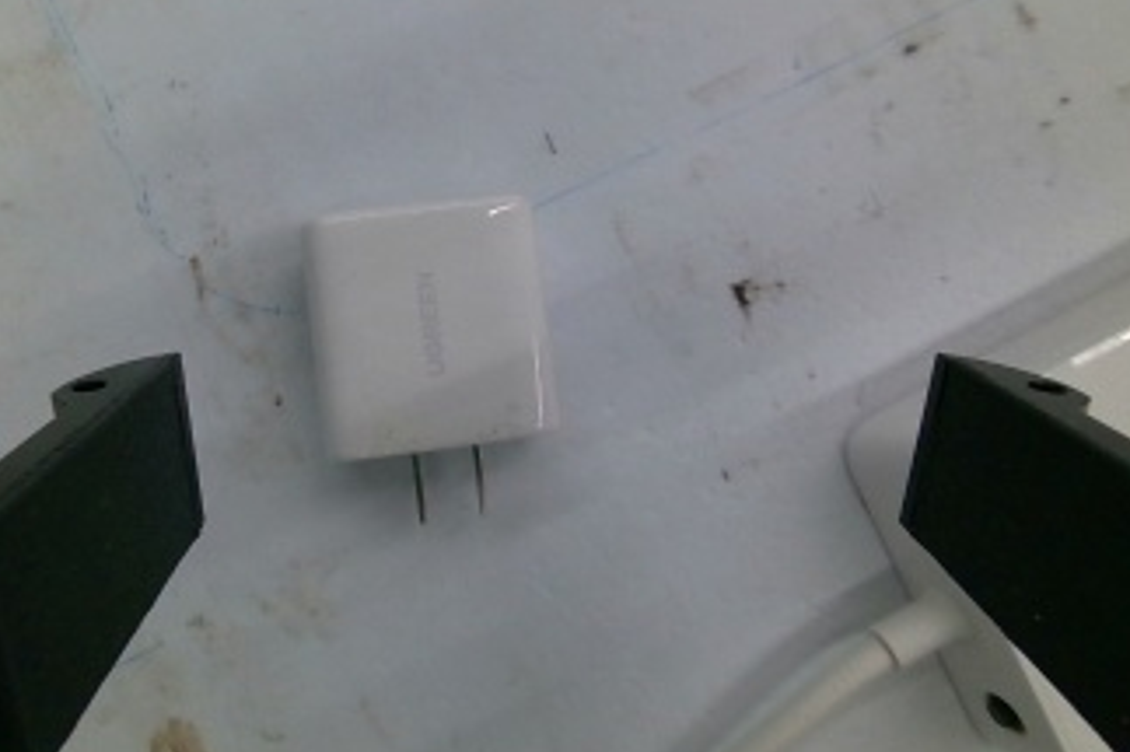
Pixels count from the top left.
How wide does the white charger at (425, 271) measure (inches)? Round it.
2
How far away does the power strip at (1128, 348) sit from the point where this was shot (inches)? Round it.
6
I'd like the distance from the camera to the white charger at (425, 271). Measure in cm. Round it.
15
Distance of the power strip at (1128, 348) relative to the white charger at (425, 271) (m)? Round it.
0.15
